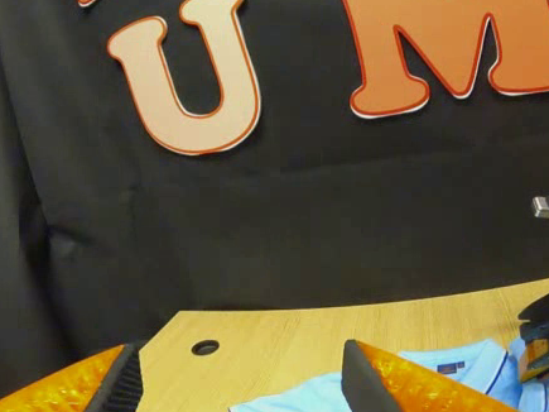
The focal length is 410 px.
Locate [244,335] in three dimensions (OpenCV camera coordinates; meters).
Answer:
(-0.052, 0.276, 0.721)

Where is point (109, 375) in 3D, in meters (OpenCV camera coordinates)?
(-0.054, 0.066, 0.117)

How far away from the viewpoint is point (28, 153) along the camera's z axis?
0.816m

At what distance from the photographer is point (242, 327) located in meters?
0.748

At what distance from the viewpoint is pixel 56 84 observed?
762mm

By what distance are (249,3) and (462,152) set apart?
17.28 inches

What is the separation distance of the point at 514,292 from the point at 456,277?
118mm

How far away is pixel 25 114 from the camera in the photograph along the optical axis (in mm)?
789

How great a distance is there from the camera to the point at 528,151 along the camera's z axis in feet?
1.763

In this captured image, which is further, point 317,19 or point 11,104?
point 11,104

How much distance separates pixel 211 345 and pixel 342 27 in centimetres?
66.4

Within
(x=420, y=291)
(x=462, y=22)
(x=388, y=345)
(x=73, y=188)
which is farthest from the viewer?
(x=73, y=188)

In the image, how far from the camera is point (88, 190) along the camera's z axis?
806 mm

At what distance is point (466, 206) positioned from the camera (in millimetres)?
605

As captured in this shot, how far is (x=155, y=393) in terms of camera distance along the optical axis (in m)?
0.581

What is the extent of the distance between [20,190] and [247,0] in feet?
2.198

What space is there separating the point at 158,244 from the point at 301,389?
1.506ft

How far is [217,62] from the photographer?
64.5 centimetres

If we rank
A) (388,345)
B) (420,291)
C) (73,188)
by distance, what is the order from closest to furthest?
(388,345) < (420,291) < (73,188)

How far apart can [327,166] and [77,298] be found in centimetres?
65.8

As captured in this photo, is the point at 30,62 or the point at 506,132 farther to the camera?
the point at 30,62

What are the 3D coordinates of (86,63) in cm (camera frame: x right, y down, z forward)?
(-39.3, -33.9, 73.6)

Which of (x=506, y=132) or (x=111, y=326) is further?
(x=111, y=326)
